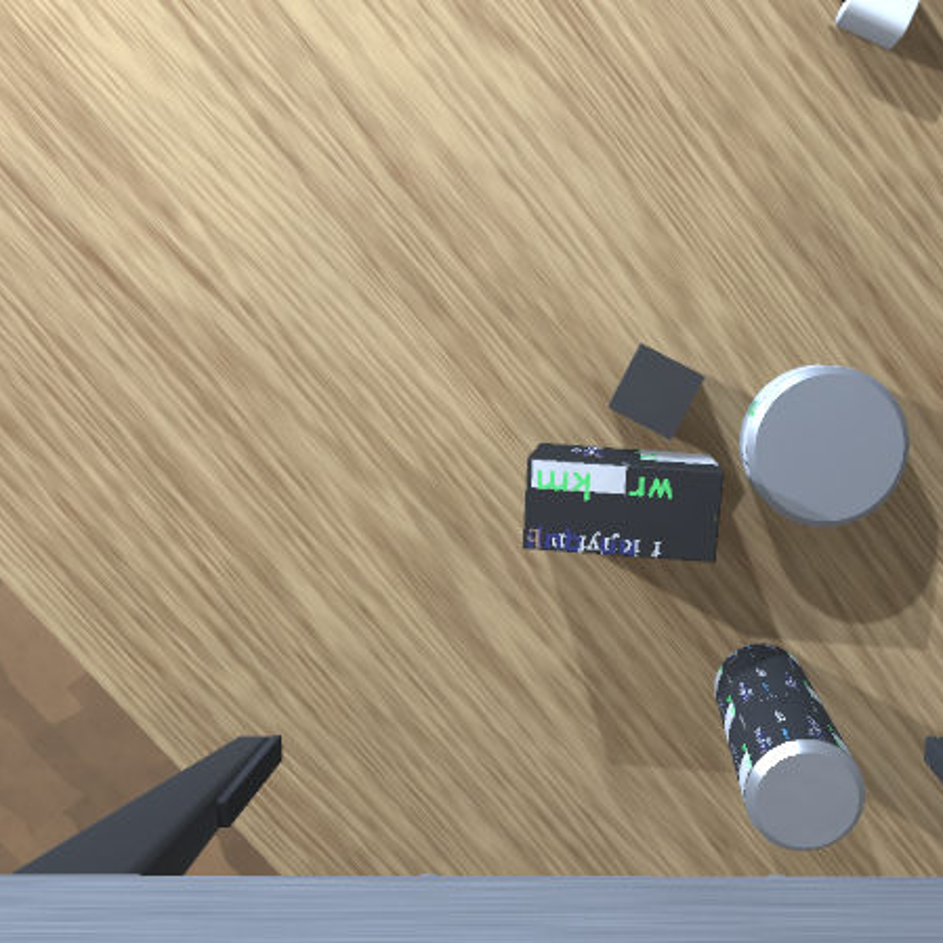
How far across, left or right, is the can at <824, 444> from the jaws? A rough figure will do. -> right by 11 centimeters
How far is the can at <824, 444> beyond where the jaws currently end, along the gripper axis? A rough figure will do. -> 31 centimeters
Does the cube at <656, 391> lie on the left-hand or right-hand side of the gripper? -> right
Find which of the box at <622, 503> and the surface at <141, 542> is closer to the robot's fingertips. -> the box at <622, 503>
